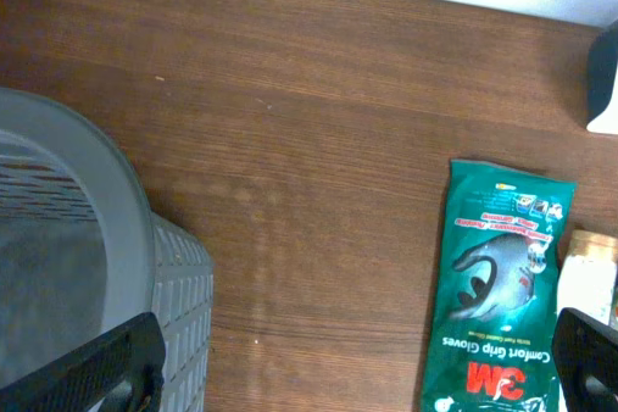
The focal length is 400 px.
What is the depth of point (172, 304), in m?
0.237
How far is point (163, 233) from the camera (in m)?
0.229
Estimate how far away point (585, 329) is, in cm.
8.4
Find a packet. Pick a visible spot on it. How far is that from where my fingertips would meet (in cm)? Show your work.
Where the fingertips would meet: pixel (356, 333), depth ≈ 9.5 cm
Packet: pixel (490, 373), depth ≈ 40.4 cm
Ahead = object depth - fingertip depth = 40.4 - 9.5 = 30.9 cm
Right of the fingertips ≈ 13.4 cm
Down from the fingertips ≈ 15.1 cm
Total distance = sqrt(ahead^2 + right^2 + down^2) = sqrt(30.9^2 + 13.4^2 + 15.1^2) = 36.9 cm
